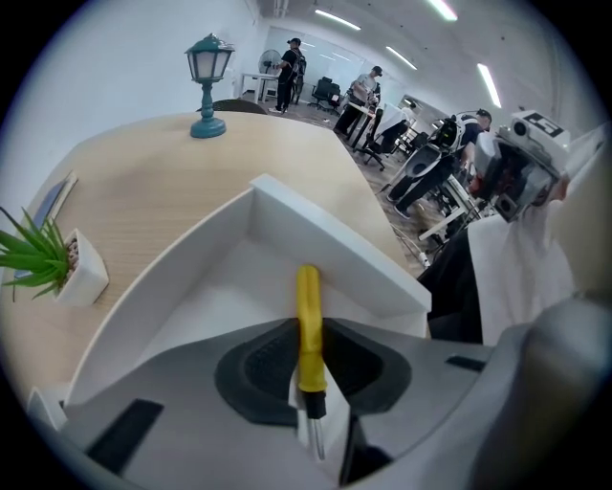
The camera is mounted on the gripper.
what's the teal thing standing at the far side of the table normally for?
It's a lantern-style lamp, normally used to give light.
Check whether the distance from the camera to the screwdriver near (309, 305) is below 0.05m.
No
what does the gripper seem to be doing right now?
Picking up or placing a screwdriver at a white tray.
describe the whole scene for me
A gripper holds a yellow-handled screwdriver over a white tray on a light wood table, which also has a teal lantern-style lamp and a potted green plant. Behind it is a bright room with ceiling strip lights, where several people in caps are standing around desks and equipment. Part of a white robot or similar machine is visible on the right.
